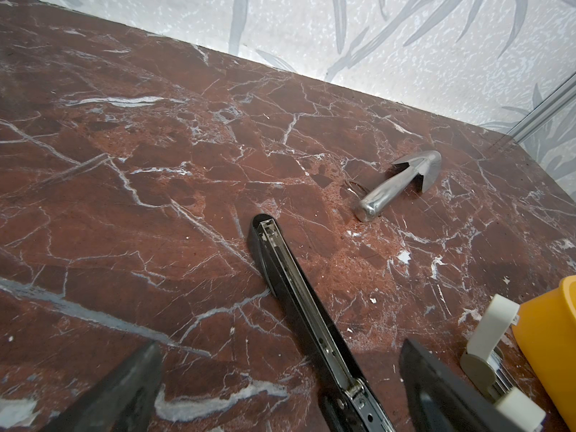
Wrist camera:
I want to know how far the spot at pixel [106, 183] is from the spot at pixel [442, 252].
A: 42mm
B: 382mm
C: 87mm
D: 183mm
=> B
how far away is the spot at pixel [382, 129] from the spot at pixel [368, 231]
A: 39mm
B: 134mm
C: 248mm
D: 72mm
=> C
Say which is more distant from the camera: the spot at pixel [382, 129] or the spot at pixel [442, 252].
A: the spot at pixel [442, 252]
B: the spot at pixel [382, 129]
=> B
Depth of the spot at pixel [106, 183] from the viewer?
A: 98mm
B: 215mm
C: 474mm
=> B
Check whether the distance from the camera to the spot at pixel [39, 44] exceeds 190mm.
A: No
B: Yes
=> B
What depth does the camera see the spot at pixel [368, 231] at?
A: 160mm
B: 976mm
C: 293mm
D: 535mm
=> C
